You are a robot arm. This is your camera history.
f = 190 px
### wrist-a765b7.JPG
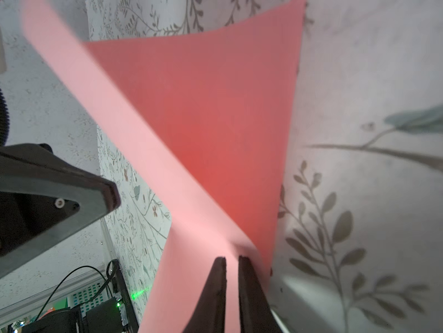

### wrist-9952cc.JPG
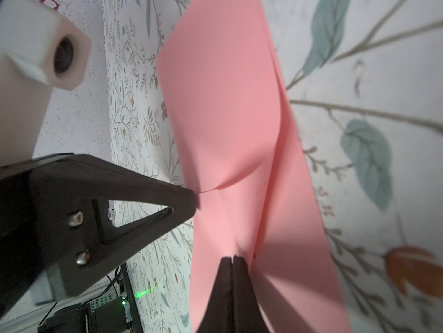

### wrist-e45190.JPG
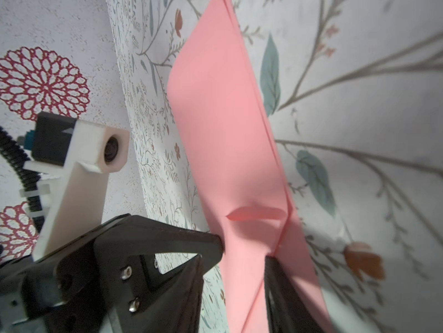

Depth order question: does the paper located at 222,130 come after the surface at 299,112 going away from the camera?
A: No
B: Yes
B
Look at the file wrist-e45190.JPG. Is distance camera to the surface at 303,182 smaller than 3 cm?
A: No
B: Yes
A
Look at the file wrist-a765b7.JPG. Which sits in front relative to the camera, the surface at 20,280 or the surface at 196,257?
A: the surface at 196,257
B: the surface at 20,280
A
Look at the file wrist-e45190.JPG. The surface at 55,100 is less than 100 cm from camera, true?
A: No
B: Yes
B
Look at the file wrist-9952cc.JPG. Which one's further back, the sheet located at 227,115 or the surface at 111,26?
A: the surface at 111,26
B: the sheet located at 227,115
A
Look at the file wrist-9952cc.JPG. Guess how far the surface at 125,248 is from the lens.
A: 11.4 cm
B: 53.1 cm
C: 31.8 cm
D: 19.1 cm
A
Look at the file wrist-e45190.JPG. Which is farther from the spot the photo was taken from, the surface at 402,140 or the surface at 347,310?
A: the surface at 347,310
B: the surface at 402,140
A
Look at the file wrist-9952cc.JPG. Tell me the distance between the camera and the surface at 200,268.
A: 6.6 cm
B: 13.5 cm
B
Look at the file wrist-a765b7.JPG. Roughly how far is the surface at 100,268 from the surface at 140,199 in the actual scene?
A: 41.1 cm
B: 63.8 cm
B
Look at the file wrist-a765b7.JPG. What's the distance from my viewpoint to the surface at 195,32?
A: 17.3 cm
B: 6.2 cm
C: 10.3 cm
C
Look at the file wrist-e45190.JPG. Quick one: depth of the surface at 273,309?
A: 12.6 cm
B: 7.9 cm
B
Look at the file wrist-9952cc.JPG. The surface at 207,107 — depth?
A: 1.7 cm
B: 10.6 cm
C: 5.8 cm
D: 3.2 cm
B
